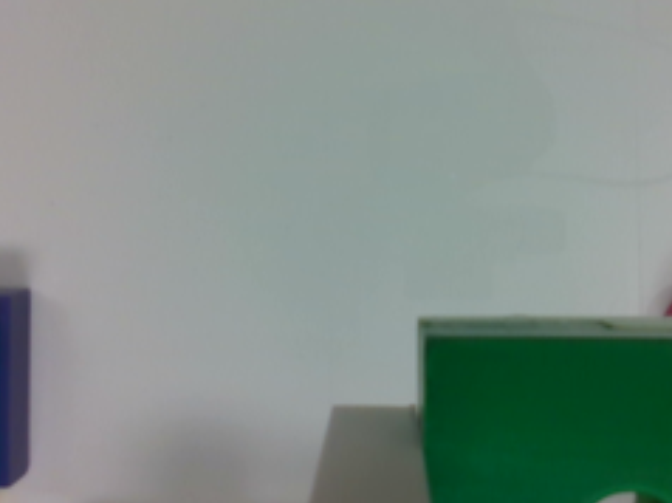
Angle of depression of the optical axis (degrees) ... 83
